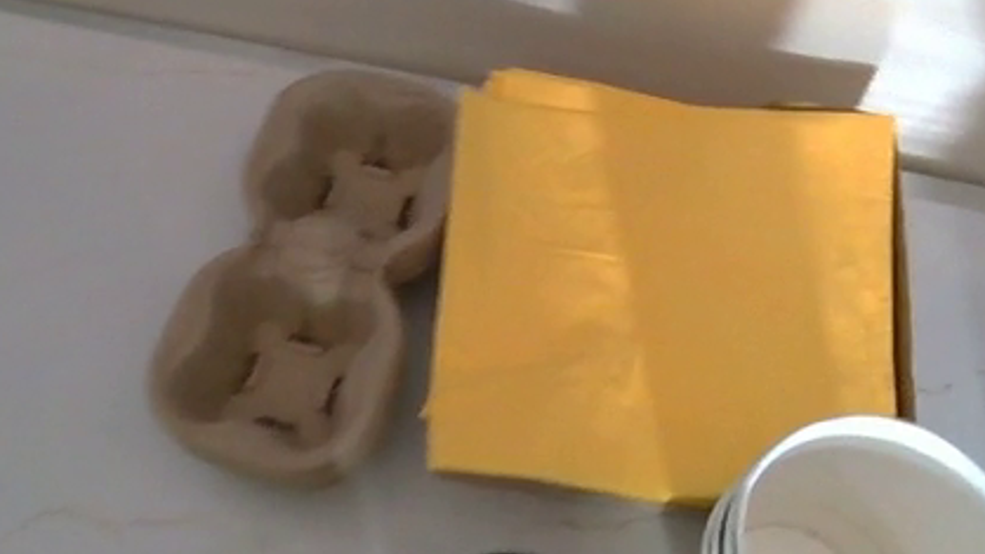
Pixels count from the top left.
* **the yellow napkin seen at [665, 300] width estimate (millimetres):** 208
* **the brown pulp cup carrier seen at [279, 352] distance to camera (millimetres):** 459
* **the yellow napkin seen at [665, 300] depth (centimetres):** 43
